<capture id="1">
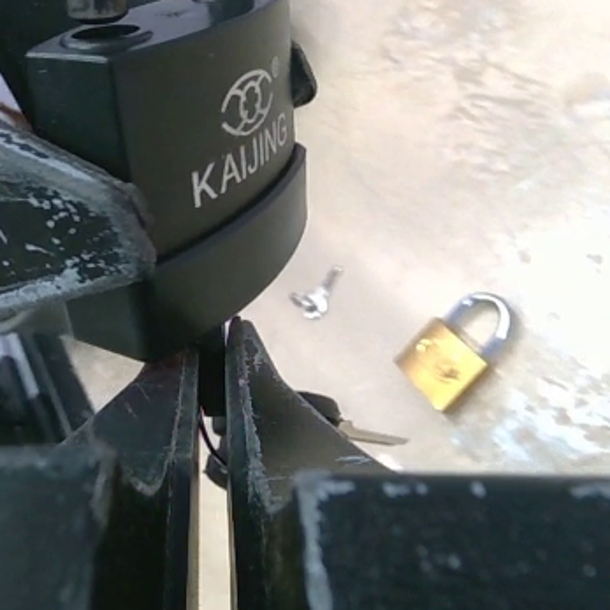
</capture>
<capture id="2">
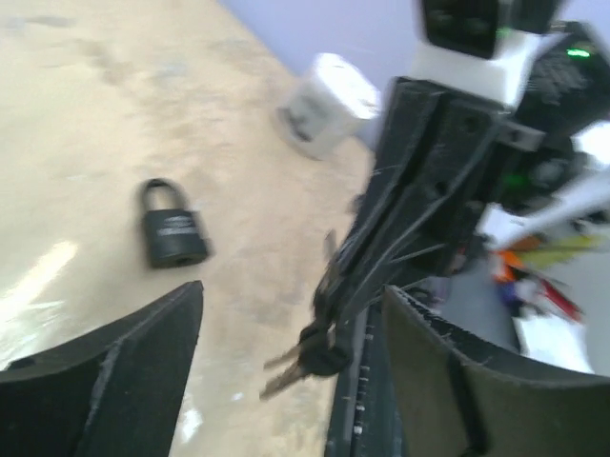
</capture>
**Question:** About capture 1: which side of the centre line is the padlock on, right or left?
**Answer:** Right.

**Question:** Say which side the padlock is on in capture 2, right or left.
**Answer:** Left.

